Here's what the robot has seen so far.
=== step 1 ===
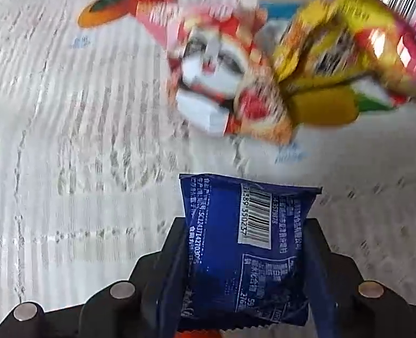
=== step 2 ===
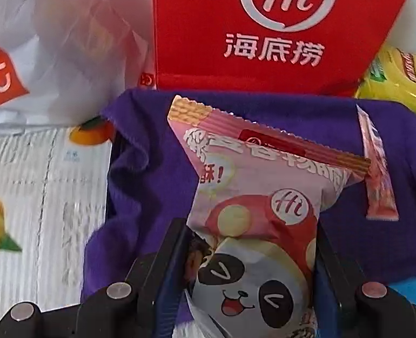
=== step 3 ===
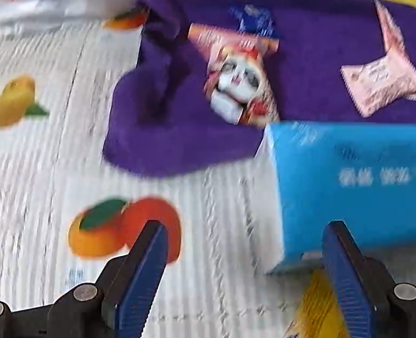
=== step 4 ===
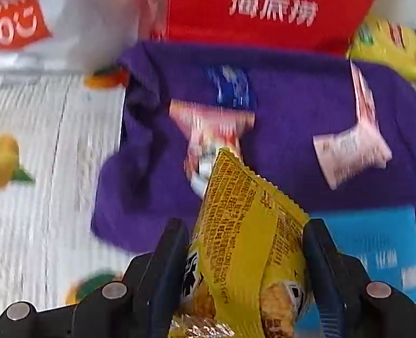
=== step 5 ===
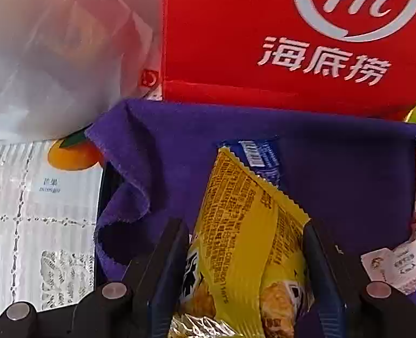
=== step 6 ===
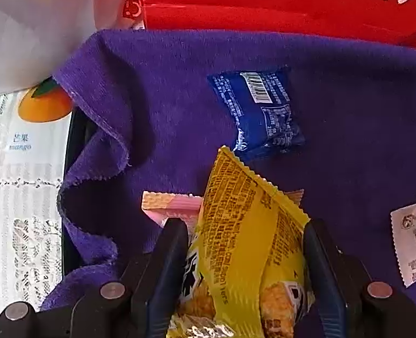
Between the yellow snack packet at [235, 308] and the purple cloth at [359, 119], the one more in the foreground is the yellow snack packet.
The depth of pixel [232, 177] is 12 centimetres.
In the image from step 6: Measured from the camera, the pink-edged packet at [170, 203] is 15 centimetres away.
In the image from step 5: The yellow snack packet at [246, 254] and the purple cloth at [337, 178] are 20 centimetres apart.
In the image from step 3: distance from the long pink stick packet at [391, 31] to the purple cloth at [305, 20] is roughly 10 centimetres
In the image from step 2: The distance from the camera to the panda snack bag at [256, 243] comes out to 9 centimetres.
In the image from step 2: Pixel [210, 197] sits 10 centimetres from the camera.
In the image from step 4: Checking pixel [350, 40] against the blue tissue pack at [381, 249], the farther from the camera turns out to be pixel [350, 40].
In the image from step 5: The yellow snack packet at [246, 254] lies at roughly 9 centimetres from the camera.
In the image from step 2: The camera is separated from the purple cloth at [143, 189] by 30 centimetres.
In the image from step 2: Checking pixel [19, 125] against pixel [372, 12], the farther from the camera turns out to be pixel [19, 125].
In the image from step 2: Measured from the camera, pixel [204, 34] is 28 centimetres away.
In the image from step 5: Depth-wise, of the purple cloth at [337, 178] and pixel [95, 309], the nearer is pixel [95, 309].
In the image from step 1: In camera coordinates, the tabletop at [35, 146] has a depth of 18 centimetres.
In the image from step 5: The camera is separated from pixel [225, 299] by 8 centimetres.
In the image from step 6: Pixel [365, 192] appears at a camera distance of 20 centimetres.
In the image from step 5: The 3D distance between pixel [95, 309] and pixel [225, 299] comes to 3 centimetres.
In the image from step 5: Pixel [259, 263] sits 9 centimetres from the camera.
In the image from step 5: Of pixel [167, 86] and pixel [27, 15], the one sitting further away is pixel [167, 86].
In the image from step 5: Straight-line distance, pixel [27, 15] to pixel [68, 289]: 18 centimetres.
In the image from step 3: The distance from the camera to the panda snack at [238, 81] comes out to 24 centimetres.
